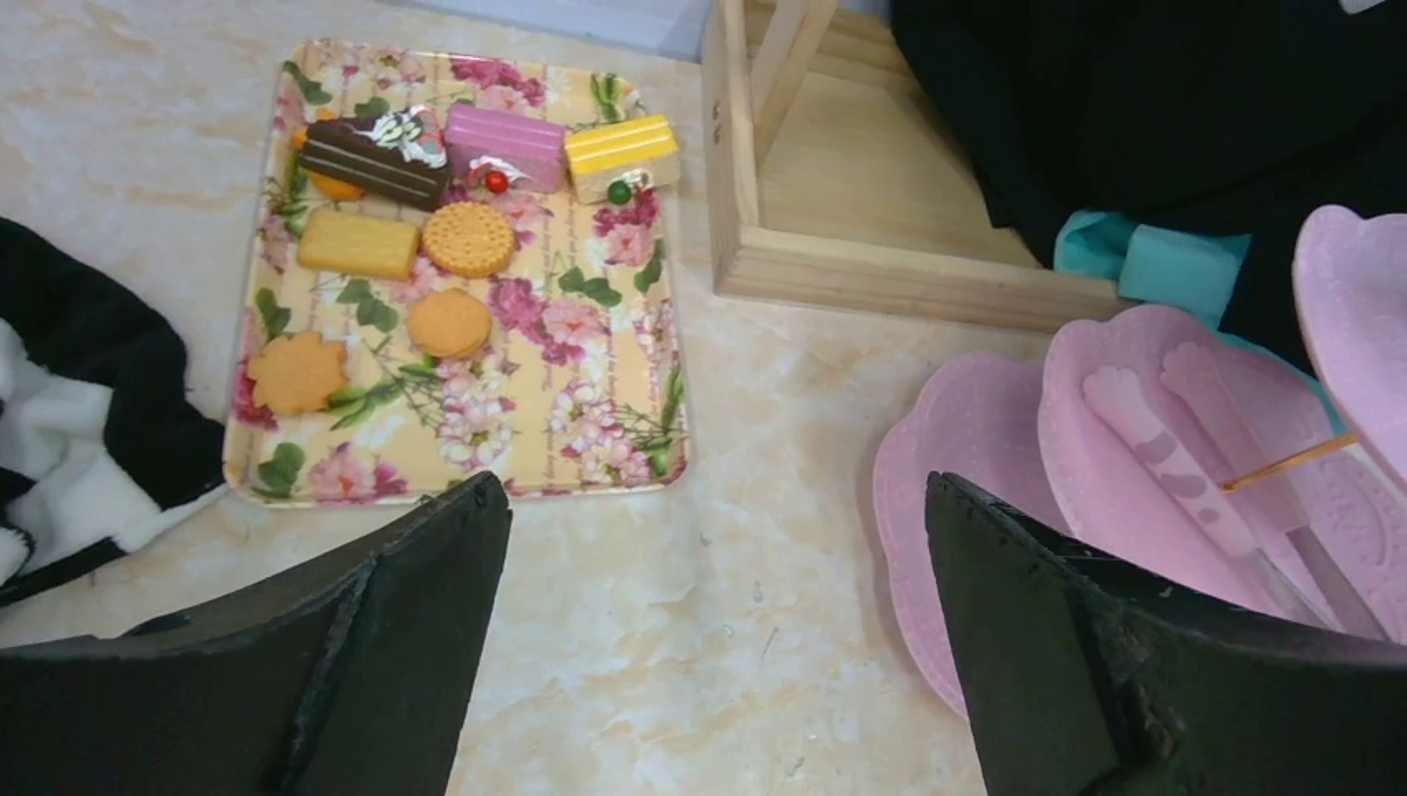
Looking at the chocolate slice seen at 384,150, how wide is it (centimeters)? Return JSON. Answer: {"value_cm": 4.3}
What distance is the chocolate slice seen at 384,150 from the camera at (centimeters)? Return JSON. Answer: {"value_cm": 36.8}
